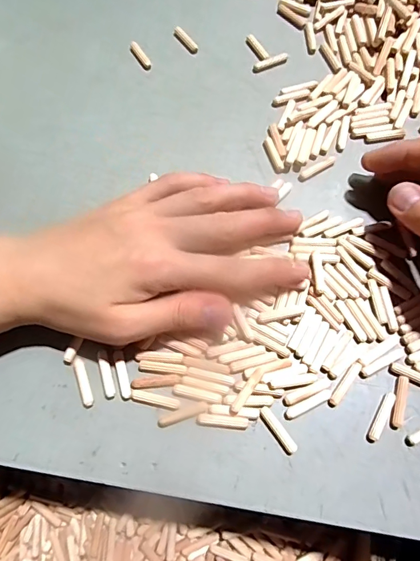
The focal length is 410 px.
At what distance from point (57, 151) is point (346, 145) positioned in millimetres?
217

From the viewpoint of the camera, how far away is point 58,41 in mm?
342

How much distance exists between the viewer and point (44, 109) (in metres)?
0.32

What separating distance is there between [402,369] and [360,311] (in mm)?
42

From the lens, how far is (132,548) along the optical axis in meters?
0.30

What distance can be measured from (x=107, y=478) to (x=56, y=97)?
28.2 cm

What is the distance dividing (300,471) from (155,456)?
8.5 cm

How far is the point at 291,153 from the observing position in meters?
0.29

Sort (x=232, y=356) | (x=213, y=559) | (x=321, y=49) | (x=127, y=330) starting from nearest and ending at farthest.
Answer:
(x=127, y=330) < (x=232, y=356) < (x=213, y=559) < (x=321, y=49)

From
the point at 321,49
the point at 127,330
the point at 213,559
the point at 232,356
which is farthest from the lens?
the point at 321,49

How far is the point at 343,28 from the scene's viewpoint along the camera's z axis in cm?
33.4

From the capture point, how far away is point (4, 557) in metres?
0.33

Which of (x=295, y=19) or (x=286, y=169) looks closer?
(x=286, y=169)

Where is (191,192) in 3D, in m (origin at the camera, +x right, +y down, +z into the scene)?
(-0.012, -0.055, 0.254)

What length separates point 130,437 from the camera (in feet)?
0.79

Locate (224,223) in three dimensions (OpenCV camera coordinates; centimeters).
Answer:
(0.9, -3.5, 25.0)

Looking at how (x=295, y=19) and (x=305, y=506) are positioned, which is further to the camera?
(x=295, y=19)

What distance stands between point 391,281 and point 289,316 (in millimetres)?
72

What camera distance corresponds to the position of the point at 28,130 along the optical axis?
0.32 metres

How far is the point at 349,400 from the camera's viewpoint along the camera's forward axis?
0.25 m

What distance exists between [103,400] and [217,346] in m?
0.08

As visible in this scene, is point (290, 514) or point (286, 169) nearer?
point (290, 514)

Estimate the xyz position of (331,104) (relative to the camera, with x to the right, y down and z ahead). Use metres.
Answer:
(0.093, -0.135, 0.312)
